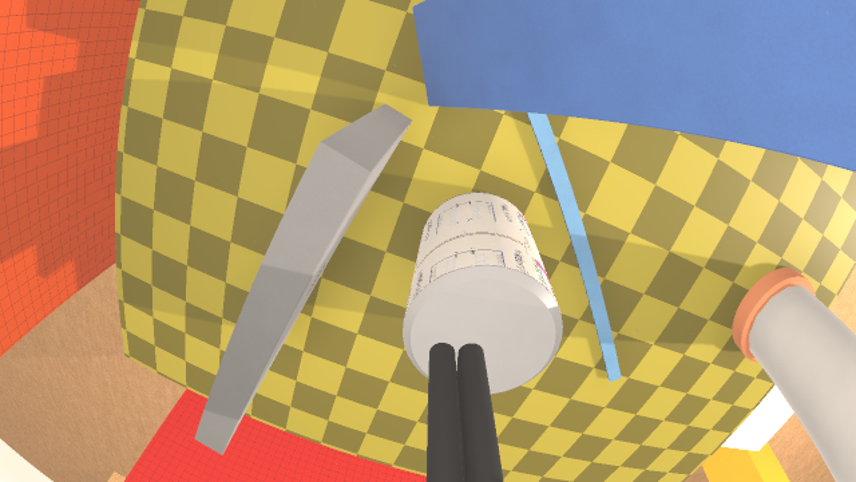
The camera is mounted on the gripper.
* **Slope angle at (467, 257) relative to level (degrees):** 90
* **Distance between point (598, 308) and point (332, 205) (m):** 0.228
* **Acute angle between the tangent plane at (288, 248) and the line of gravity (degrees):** 90
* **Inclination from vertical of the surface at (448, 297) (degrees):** 90
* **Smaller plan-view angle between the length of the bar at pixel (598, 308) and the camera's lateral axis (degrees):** 66
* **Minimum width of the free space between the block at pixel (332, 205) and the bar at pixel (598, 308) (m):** 0.070
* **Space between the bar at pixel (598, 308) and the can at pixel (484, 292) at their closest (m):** 0.024
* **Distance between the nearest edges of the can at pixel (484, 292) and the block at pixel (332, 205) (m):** 0.042
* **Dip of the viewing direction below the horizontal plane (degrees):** 66
